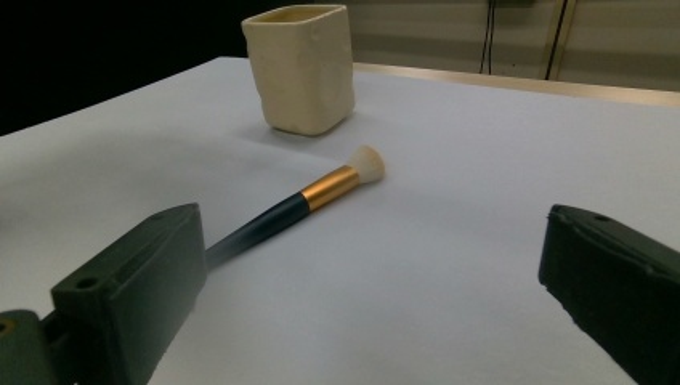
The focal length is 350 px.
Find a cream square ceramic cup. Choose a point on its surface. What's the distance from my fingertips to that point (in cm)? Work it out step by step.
Where the fingertips would meet: pixel (367, 212), depth ≈ 11.2 cm
Cream square ceramic cup: pixel (299, 34), depth ≈ 28.8 cm
Forward = object depth - fingertip depth = 28.8 - 11.2 = 17.6 cm
Right of the fingertips ≈ -4.2 cm
Down from the fingertips ≈ -13.7 cm
Distance = √(forward² + right² + down²) = √(17.6² + (-4.2)² + (-13.7)²) = 22.7 cm
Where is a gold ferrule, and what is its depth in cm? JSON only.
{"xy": [339, 180], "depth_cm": 26.0}
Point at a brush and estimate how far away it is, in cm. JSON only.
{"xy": [361, 172], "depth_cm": 26.6}
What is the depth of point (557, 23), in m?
1.203
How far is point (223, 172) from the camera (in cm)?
31.4
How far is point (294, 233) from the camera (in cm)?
23.8
